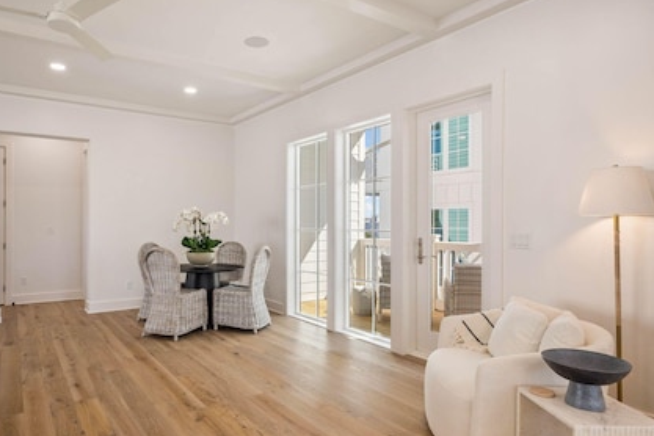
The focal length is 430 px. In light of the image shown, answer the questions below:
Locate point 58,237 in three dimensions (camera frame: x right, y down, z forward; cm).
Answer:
(-439, 32, 664)

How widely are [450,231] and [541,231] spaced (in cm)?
84

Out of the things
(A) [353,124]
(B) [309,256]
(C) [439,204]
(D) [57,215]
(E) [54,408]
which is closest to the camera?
(E) [54,408]

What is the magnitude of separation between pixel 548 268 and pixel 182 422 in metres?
2.64

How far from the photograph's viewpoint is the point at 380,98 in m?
4.39

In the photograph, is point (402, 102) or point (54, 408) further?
point (402, 102)

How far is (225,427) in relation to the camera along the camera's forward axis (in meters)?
2.58

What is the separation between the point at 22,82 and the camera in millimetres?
4905

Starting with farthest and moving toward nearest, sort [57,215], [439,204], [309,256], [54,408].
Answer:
[57,215]
[309,256]
[439,204]
[54,408]

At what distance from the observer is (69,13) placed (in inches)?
104

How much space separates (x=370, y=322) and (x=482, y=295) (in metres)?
1.57

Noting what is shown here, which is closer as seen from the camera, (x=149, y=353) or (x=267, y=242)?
(x=149, y=353)

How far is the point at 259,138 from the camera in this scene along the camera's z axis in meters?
6.36

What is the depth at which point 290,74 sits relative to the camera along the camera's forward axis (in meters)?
4.96

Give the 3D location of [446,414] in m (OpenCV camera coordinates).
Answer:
(0.63, 1.06, 2.36)

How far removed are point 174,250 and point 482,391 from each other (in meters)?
5.24

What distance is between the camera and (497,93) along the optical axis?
338cm

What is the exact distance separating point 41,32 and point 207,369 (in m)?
3.19

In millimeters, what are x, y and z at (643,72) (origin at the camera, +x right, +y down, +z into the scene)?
(1832, -845, 2700)

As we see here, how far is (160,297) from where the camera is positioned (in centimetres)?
450

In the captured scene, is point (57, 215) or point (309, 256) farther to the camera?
point (57, 215)

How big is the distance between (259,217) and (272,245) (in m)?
0.54

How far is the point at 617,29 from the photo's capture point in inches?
111
